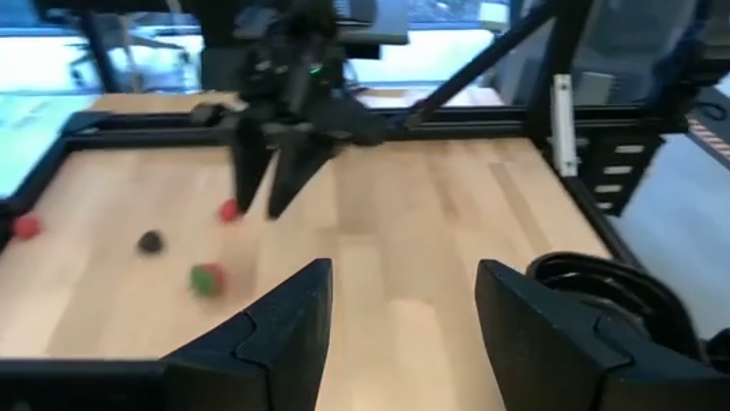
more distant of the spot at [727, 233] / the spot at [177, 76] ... The spot at [177, 76]
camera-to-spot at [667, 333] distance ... 1.3 ft
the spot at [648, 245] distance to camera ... 4.9 ft
